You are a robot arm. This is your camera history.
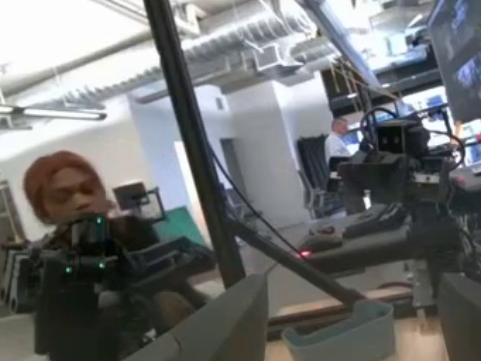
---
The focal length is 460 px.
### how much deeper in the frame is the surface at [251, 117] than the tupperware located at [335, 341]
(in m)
I'd say 4.83 meters.

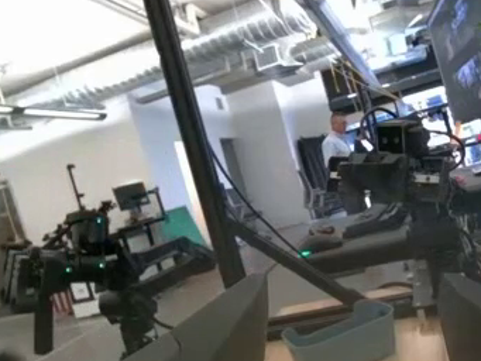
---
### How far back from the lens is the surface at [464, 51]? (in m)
Around 1.11 meters.

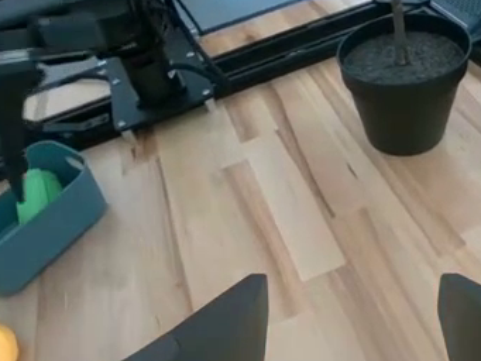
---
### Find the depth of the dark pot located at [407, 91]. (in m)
Depth: 0.37 meters.

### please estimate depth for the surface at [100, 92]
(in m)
Around 0.70 meters.

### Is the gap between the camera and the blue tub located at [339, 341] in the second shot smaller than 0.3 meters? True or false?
false

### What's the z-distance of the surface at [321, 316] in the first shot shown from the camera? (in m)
0.81 meters.

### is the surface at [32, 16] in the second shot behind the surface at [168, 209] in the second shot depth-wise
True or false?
false

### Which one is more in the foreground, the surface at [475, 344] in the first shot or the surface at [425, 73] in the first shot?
The surface at [475, 344] in the first shot, by the look of it.

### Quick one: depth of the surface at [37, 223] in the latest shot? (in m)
Somewhere near 0.45 meters.

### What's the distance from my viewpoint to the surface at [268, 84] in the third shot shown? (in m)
The surface at [268, 84] in the third shot shown sits about 0.60 meters away.

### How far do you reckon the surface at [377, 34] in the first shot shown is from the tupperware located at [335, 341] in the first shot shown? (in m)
I get 4.90 meters.

